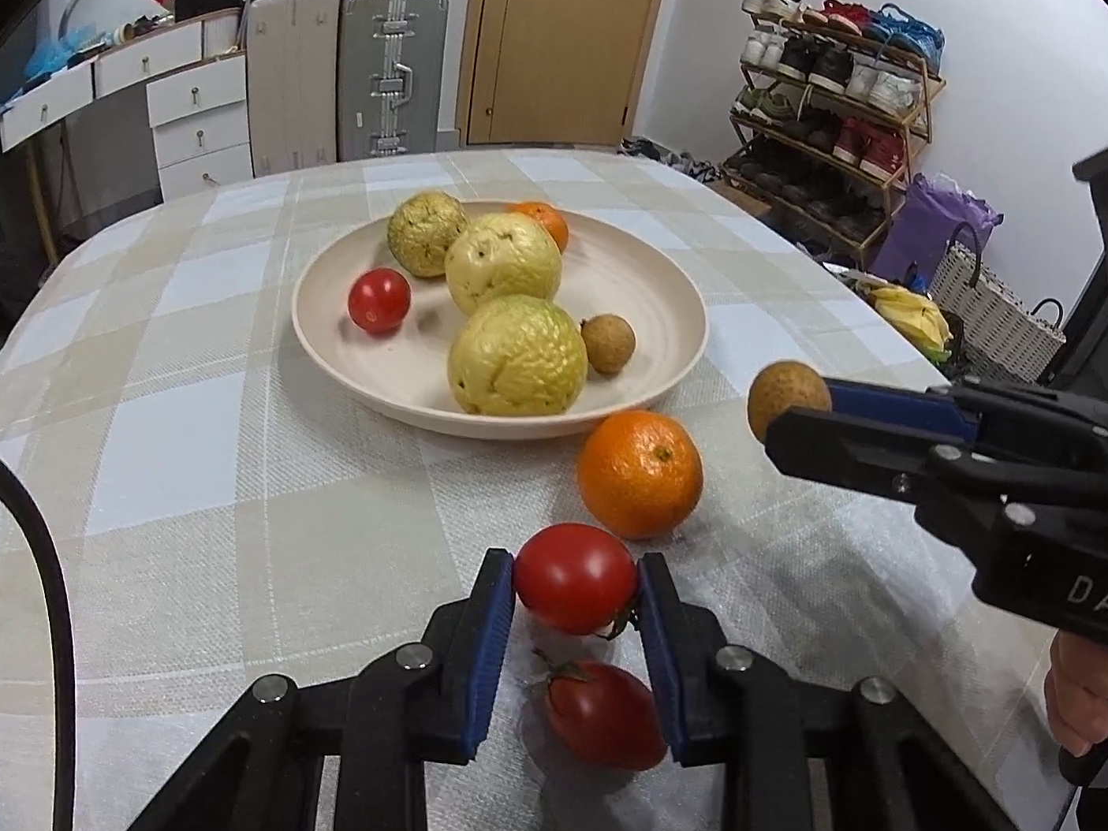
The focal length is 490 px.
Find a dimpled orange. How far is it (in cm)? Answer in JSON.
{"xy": [639, 474], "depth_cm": 14.7}
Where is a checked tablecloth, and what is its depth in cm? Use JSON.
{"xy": [193, 497], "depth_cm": 16.4}
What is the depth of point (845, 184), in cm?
154.3
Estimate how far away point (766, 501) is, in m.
0.22
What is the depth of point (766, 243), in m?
0.46
